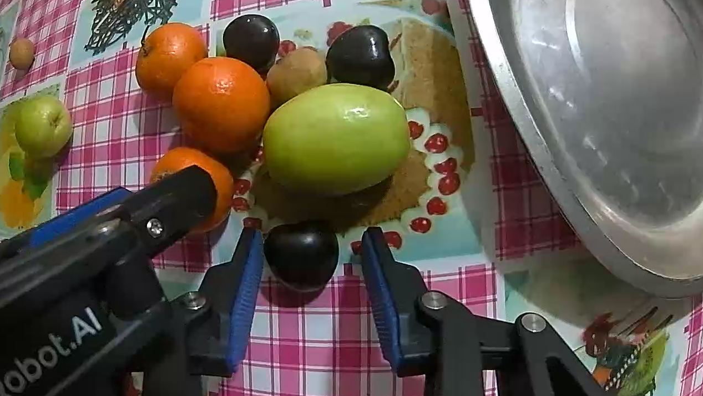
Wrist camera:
the big green fruit at (336, 140)_width ... 0.048 metres
Euclidean distance the steel plate at (567, 14) to the big green fruit at (336, 140) ... 0.135 metres
camera depth of the big green fruit at (336, 140) ... 0.105 metres
